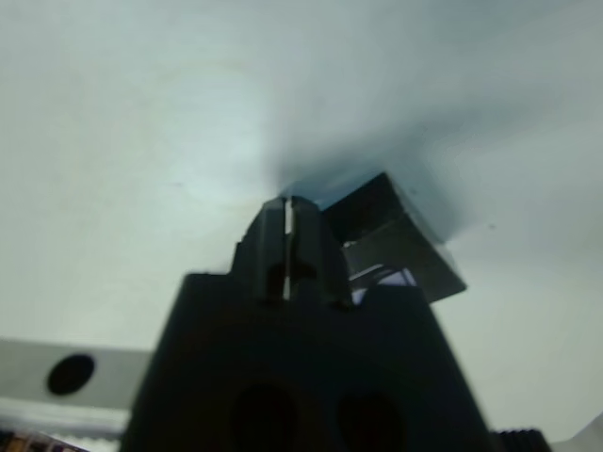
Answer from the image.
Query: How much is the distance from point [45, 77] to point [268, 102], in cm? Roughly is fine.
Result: Around 7cm, point to point.
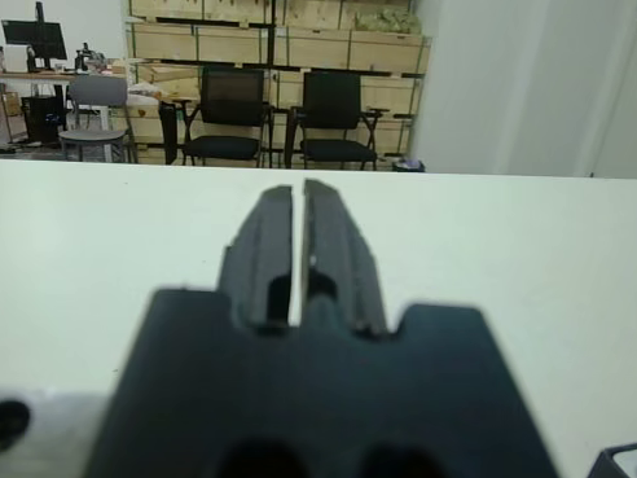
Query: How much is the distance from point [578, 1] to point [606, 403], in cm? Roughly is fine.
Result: Around 290cm, point to point.
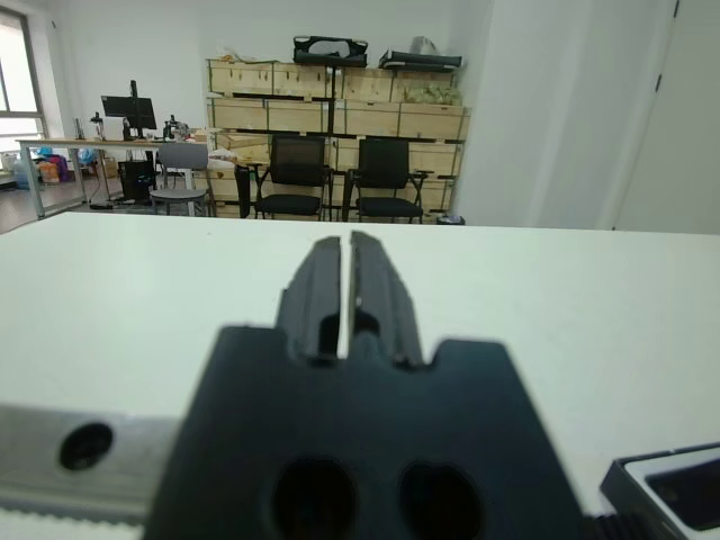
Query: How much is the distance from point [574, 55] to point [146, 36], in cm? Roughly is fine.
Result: Around 382cm, point to point.
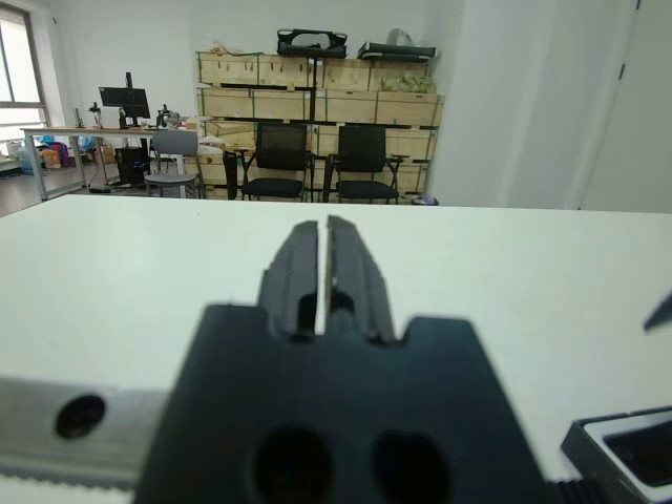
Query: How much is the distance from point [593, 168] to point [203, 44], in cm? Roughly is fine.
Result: Around 378cm, point to point.
